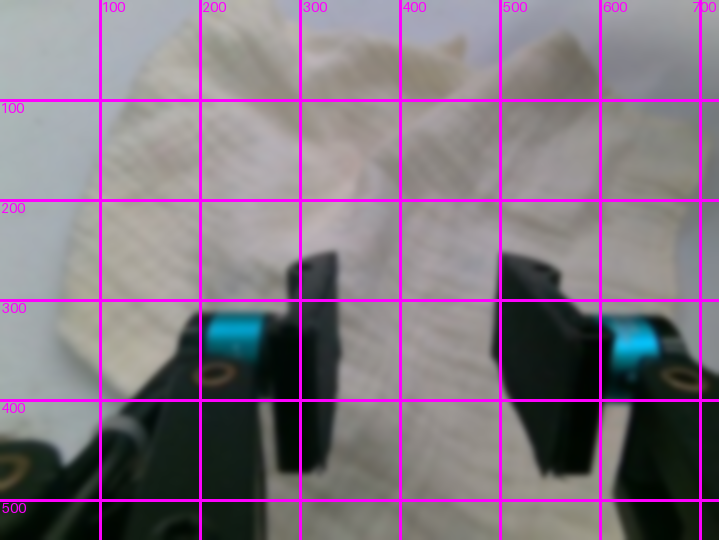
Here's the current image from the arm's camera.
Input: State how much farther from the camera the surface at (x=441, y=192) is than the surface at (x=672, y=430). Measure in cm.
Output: 16
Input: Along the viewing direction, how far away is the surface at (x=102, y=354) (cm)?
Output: 16
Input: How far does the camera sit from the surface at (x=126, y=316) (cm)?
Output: 17
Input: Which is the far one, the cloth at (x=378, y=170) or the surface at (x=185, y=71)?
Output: surface at (x=185, y=71)
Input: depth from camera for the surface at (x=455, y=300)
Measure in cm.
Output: 19
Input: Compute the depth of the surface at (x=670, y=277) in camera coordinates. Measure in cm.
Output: 20
